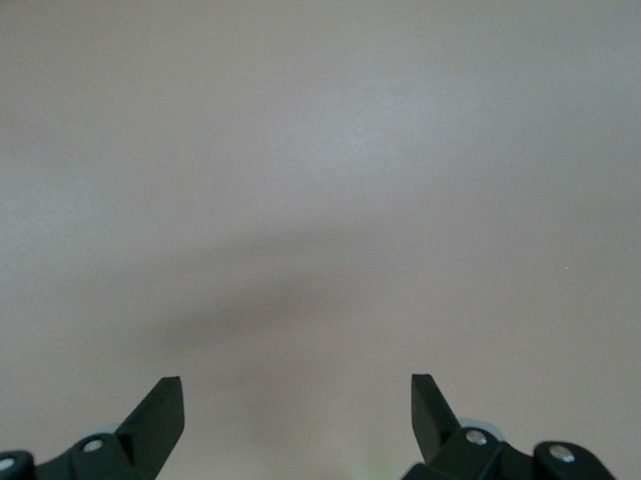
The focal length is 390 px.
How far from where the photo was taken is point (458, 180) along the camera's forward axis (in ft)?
2.005

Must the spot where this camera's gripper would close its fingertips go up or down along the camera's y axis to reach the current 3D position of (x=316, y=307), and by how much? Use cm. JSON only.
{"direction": "down", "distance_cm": 4.9}

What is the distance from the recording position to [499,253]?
627 millimetres

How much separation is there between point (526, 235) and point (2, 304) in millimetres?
865

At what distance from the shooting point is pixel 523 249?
0.625 meters

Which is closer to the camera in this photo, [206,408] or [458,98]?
[458,98]

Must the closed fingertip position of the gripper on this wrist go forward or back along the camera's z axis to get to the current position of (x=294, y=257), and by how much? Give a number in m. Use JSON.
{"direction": "forward", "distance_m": 0.466}

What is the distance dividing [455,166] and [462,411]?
417 millimetres

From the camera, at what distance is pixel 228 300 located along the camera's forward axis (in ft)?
2.100

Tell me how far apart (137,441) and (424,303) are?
1.865 ft

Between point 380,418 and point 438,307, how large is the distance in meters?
0.219

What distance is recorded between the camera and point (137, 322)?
0.643 meters

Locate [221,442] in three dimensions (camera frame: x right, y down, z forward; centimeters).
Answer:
(-17.7, 35.2, 67.2)

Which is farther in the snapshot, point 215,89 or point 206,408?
point 206,408

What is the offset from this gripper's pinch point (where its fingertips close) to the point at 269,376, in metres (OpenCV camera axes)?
(-0.079, 0.170, 0.494)

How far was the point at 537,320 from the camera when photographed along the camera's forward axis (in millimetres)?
642

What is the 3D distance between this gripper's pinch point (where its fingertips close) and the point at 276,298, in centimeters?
48.1

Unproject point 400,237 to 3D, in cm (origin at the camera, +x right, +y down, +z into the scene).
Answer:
(12.4, -0.7, 62.4)

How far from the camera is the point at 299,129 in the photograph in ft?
1.973

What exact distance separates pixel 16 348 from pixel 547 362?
35.26 inches

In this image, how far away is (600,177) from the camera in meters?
0.610

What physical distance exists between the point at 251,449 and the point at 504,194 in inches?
23.87

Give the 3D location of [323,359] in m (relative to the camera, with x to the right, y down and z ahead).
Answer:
(0.000, 0.199, 0.653)

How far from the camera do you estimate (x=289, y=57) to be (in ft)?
1.920
